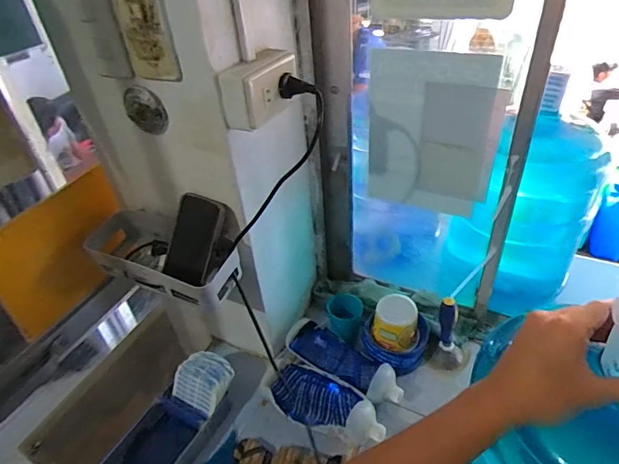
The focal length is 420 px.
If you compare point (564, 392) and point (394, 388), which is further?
point (394, 388)

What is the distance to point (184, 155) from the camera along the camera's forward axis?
0.655 meters

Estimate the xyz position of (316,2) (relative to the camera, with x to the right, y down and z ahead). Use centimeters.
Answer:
(1.0, -35.7, 65.8)

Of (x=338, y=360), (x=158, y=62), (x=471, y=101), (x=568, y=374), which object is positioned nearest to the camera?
(x=568, y=374)

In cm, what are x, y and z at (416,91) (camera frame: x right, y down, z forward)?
(17.4, -22.8, 68.5)

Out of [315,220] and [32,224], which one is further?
[315,220]

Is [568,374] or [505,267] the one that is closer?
[568,374]

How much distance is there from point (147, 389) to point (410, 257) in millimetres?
665

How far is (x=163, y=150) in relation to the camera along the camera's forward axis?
661 millimetres

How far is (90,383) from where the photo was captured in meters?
0.849

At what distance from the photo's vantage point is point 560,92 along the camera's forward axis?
702 mm

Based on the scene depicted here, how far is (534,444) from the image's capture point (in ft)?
1.357

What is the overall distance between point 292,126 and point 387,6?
23.4 centimetres

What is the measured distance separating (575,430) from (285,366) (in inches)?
21.04

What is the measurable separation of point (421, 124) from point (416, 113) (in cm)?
2.2

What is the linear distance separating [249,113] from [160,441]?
1.910 feet

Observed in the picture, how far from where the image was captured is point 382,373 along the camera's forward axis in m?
0.762

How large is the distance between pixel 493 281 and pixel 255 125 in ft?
1.812

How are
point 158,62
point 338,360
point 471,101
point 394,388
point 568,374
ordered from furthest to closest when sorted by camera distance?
point 338,360 → point 394,388 → point 471,101 → point 158,62 → point 568,374

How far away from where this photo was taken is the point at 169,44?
0.525 metres

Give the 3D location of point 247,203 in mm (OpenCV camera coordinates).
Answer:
(-98, -46, 675)

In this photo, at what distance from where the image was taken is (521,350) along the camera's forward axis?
36.7 cm

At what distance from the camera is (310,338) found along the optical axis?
0.877 metres
